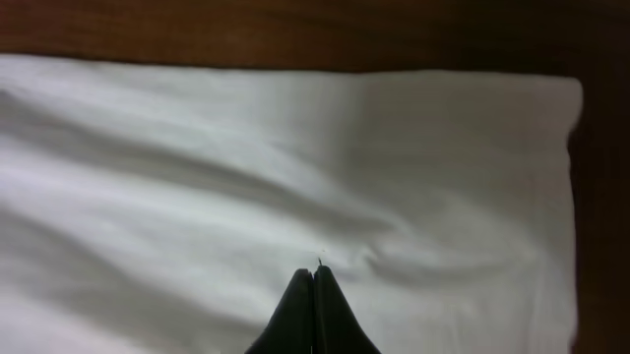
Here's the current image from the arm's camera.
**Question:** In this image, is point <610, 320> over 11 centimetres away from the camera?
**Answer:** yes

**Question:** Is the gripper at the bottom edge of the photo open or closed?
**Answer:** It appears closed.

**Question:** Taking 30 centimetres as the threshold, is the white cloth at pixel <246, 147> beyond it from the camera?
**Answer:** no

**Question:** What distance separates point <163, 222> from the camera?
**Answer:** 16.0 centimetres

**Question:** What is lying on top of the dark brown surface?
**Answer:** A white cloth.

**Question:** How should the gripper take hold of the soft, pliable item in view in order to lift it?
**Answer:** It should pinch the fabric gently at an edge or corner and lift it slowly.

